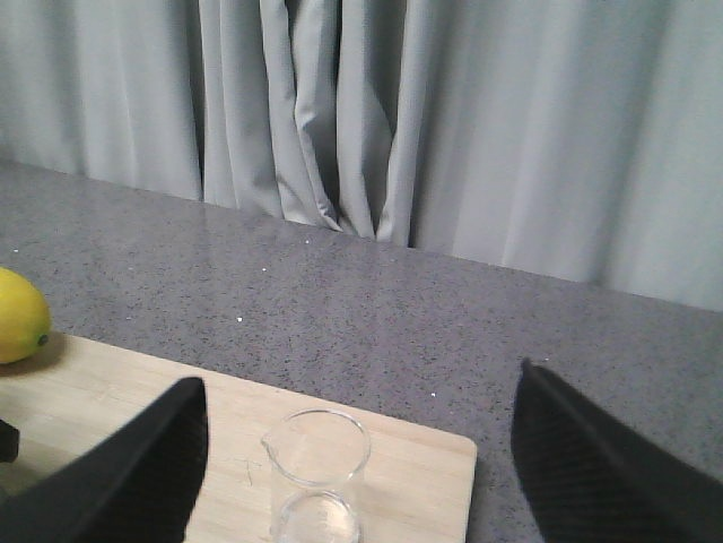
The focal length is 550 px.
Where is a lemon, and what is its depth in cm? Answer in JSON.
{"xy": [24, 306], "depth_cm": 36.9}
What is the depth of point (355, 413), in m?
0.371
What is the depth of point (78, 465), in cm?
7.9
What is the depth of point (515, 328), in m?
0.522
